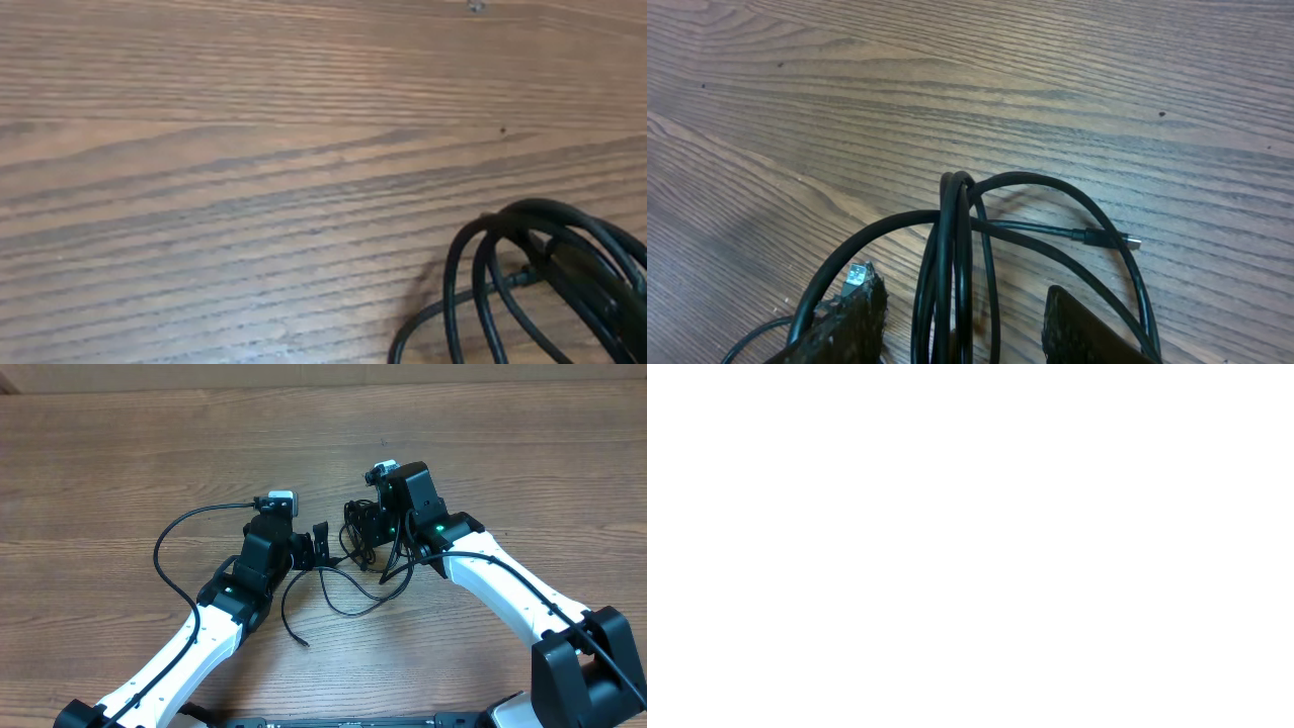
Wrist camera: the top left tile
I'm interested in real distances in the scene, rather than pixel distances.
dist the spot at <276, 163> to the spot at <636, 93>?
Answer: Roughly 24.7 centimetres in a straight line.
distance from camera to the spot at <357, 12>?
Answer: Its depth is about 34.9 centimetres.
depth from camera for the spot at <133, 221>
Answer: The spot at <133, 221> sits about 25.0 centimetres away.
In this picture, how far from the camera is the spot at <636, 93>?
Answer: The spot at <636, 93> sits about 37.8 centimetres away.
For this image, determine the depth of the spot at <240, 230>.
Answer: Around 26.0 centimetres.
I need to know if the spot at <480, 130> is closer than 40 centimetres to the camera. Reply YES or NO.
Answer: YES.
